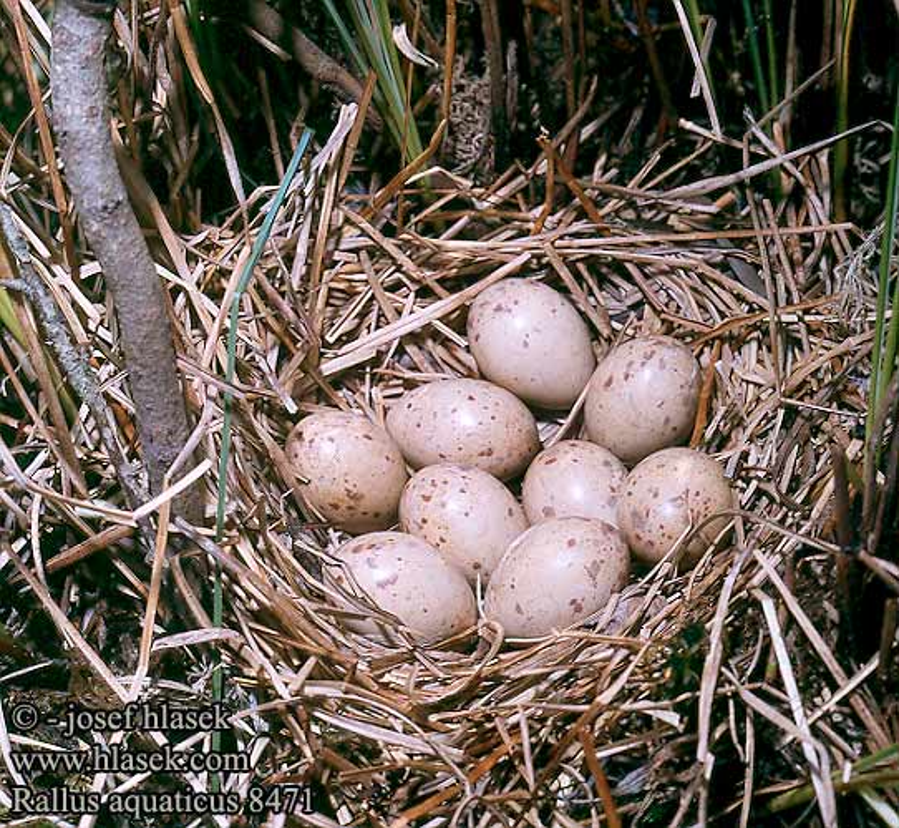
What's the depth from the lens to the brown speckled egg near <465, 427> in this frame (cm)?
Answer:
The depth is 43.0 cm.
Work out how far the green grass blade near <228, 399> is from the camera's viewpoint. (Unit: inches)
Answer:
Somewhere near 15.4 in.
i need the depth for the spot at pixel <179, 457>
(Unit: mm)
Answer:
Approximately 386 mm.
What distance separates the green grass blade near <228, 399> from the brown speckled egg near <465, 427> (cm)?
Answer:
Just about 6.6 cm.
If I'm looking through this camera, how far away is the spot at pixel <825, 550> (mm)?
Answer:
It's about 357 mm away.
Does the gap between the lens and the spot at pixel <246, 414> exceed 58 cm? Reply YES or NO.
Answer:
NO.
